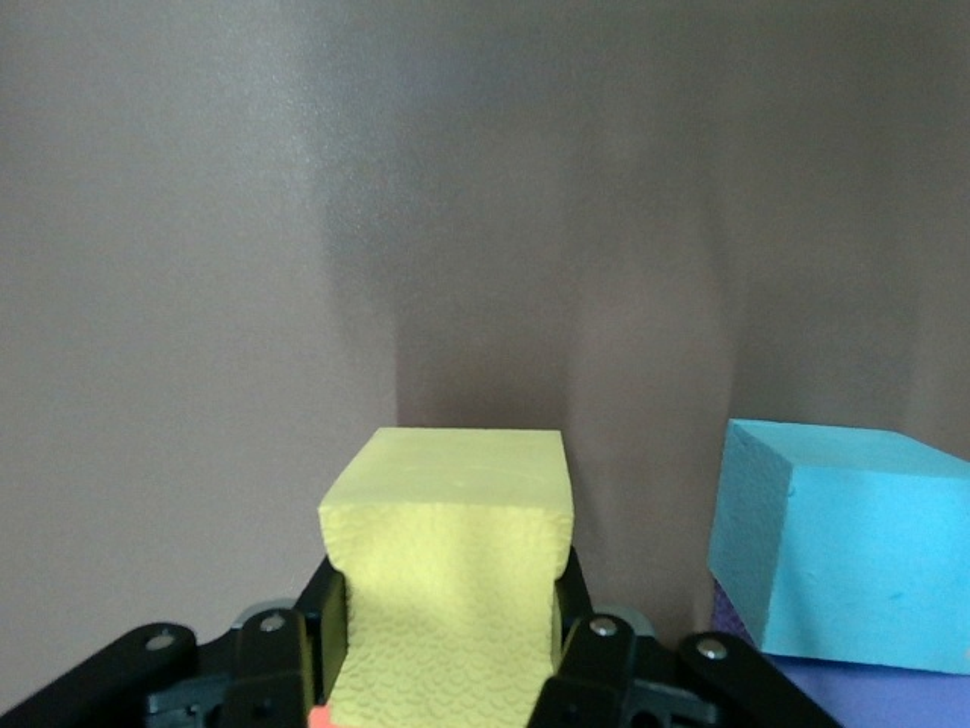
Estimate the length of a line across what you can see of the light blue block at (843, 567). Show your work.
Real size ~ 7.8 cm
Endpoints: (834, 660), (858, 429)
Size in the image = sqrt((858 - 834)**2 + (660 - 429)**2) = 232 px
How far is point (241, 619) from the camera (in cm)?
12.1
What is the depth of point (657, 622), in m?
0.230
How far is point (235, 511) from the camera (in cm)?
21.8
